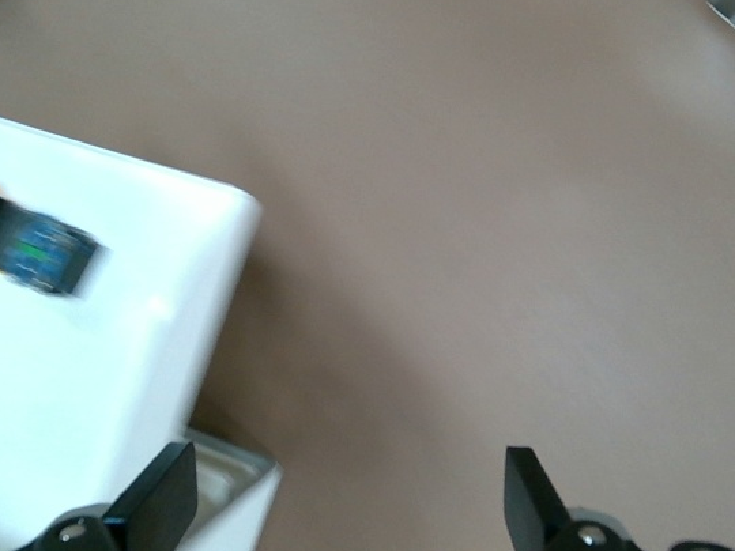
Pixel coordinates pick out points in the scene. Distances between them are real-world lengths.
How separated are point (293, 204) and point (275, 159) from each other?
0.155 ft

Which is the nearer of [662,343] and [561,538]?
[561,538]

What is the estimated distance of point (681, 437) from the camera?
1.400 ft

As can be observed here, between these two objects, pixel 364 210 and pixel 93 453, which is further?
pixel 364 210

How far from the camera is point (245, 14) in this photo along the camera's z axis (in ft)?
1.703

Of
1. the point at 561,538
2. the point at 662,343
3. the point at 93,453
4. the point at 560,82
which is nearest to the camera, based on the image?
the point at 561,538

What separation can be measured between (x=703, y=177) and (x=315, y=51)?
0.370 m

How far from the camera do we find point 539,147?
46.2 centimetres

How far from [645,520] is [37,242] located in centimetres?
48.4

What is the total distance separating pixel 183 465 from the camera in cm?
14.4

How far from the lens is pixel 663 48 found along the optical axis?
448 millimetres

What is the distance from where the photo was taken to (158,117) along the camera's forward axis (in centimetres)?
52.8

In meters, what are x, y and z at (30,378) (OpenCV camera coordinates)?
(-0.192, 0.059, 0.308)

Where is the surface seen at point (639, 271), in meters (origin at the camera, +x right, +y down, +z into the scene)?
(0.234, -0.004, 0.441)

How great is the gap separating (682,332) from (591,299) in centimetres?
7.9

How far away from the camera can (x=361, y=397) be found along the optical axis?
0.476m

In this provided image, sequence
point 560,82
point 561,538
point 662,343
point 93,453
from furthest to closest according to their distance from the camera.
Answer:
point 560,82 → point 662,343 → point 93,453 → point 561,538

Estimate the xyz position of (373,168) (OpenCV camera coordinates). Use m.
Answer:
(0.006, -0.100, 0.486)

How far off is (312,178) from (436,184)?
0.381 feet

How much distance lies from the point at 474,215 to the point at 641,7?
0.787 ft

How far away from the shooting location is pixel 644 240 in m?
0.442

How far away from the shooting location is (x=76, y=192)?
0.311m

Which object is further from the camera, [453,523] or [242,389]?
[242,389]
